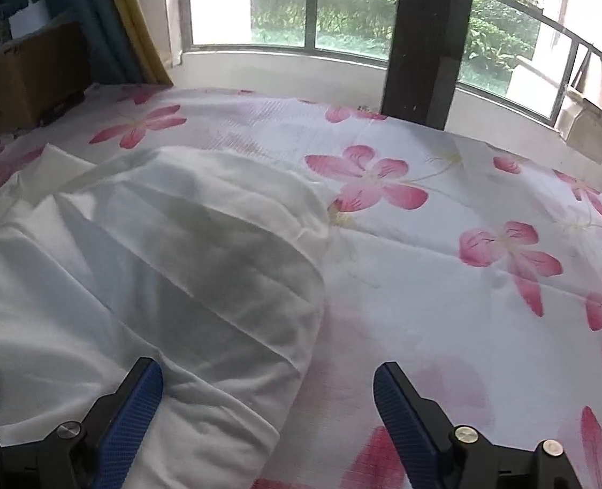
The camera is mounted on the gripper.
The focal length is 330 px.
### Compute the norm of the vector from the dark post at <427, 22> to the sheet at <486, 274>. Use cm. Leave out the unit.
32.7

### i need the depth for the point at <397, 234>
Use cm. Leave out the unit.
21.1

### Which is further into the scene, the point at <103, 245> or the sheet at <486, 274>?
sheet at <486, 274>

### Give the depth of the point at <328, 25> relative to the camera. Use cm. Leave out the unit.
150.9

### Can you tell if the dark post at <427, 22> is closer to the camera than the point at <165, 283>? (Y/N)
N

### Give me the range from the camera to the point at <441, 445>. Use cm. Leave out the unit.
6.6

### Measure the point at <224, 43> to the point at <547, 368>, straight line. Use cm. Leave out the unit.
208.7

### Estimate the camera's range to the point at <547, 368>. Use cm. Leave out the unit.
14.1

